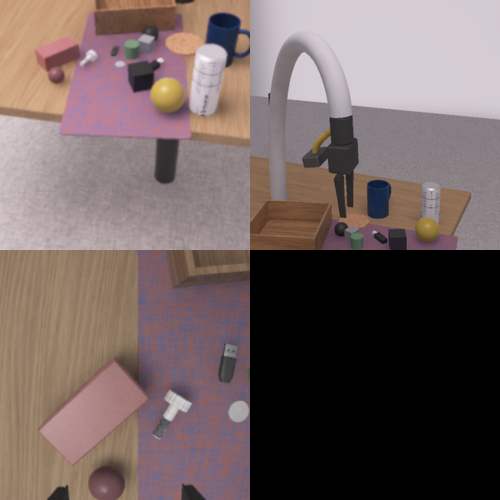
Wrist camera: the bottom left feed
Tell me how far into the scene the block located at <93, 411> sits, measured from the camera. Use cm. 25.9 centimetres.
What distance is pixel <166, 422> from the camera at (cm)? 28.7 centimetres.
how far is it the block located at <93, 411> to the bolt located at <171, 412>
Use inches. 2.8 inches.
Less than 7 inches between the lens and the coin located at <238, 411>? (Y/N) N.
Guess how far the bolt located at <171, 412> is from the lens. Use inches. 11.2 inches.
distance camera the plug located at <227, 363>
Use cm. 28.9 centimetres.
